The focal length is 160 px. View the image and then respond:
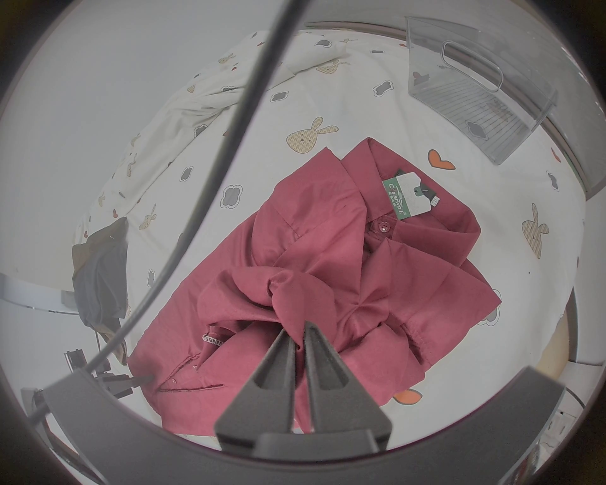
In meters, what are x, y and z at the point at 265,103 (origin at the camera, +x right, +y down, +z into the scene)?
(-0.086, -0.322, 0.303)

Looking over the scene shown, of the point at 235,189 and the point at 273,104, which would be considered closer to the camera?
the point at 235,189

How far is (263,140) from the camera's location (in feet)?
0.878

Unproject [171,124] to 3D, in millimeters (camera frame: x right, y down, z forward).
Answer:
(-373, -333, 320)

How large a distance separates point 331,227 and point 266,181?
14.4 cm

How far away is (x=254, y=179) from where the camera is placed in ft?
0.817

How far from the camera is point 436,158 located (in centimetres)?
17.0

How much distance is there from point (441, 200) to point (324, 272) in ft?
0.492

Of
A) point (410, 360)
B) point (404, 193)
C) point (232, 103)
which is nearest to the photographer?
point (410, 360)

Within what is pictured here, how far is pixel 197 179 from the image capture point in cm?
30.2

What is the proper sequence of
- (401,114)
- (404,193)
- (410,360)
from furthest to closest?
(401,114), (404,193), (410,360)

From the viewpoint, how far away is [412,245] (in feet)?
0.446

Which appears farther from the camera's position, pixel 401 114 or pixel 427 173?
pixel 401 114

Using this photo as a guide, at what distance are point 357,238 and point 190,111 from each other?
527 mm

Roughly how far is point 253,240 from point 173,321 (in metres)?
0.194

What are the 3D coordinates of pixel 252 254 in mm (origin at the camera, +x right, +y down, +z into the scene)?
(-60, 14, 192)

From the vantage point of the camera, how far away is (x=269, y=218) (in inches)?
7.32

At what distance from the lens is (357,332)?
12.3 centimetres

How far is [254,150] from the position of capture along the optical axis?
0.878 feet

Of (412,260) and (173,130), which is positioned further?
(173,130)

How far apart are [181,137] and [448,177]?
610 millimetres

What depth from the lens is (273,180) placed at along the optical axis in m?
0.236

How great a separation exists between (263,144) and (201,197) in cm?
15.6
